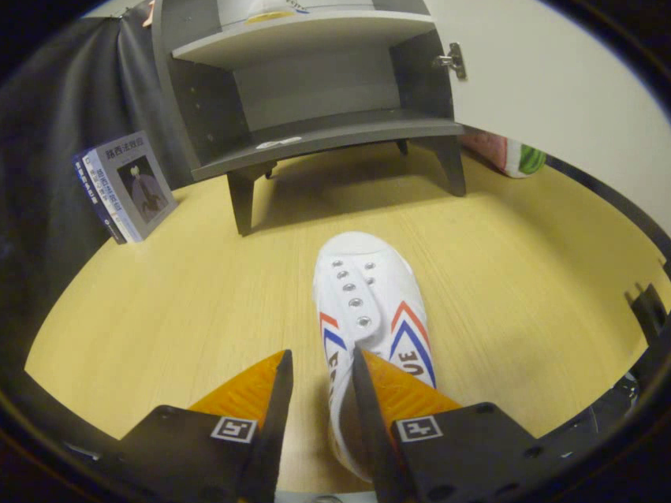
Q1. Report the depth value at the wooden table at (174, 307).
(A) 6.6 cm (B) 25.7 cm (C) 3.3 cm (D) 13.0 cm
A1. B

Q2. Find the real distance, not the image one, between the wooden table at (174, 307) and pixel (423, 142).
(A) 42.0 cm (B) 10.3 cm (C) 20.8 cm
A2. A

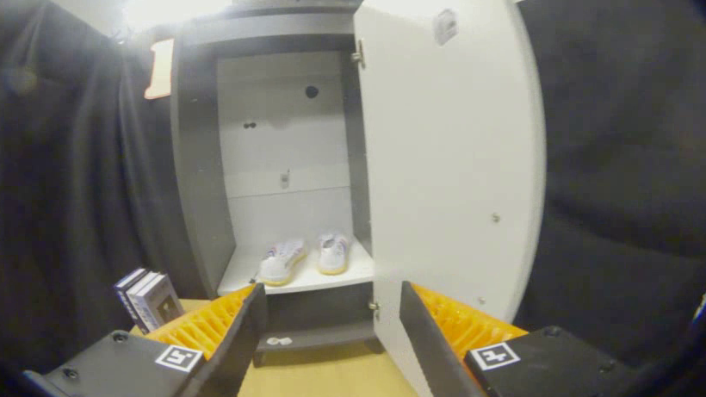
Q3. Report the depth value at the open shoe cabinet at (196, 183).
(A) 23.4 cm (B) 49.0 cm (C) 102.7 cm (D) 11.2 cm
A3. B

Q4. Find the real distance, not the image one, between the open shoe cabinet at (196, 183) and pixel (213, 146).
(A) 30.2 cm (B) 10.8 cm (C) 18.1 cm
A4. C

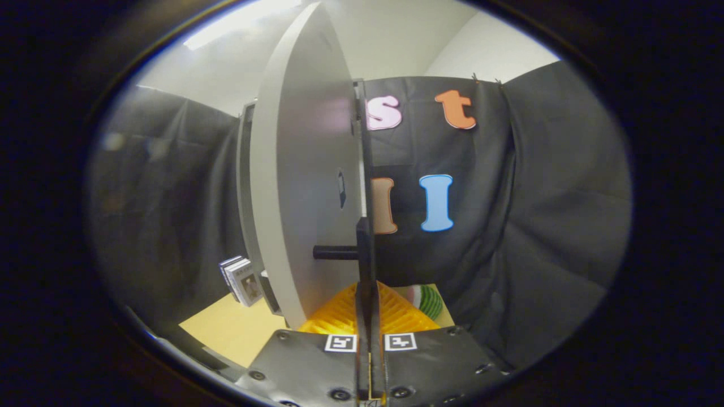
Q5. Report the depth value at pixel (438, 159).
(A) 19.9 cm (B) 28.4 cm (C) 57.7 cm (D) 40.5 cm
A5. D

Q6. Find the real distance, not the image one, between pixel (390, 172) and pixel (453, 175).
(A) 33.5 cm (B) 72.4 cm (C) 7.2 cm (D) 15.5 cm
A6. D

